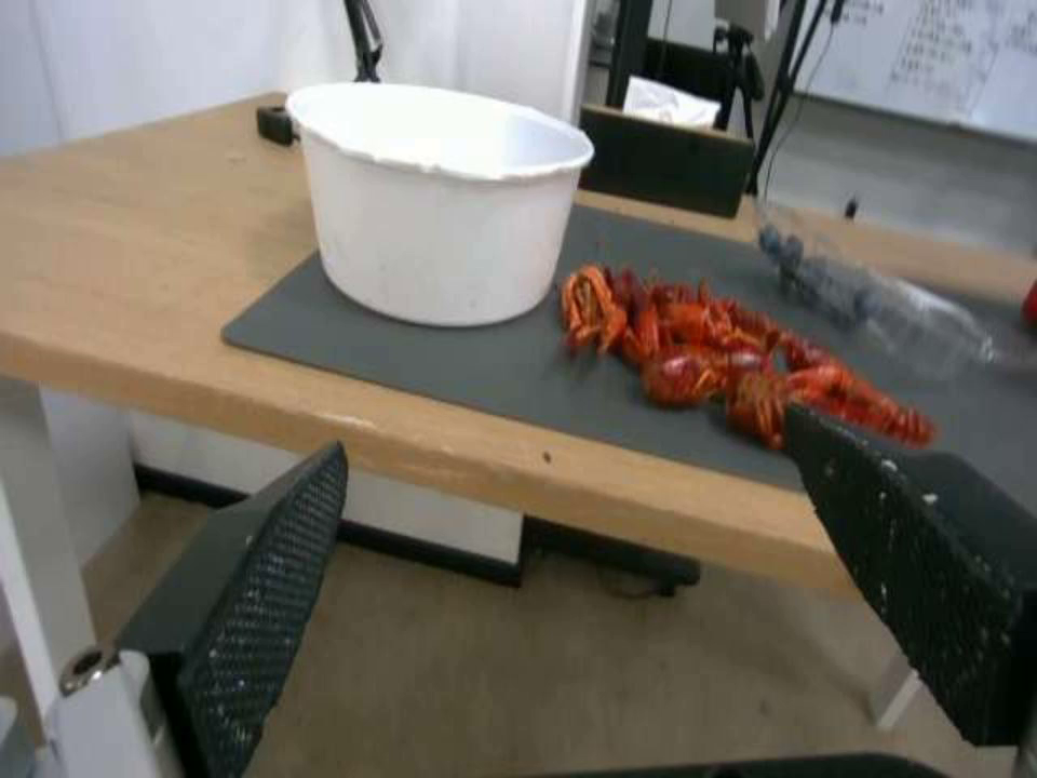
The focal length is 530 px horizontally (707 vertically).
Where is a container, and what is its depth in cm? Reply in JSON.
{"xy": [441, 187], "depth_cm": 31.9}
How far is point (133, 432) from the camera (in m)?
1.32
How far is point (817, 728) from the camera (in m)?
1.17
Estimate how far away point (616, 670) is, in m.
1.22
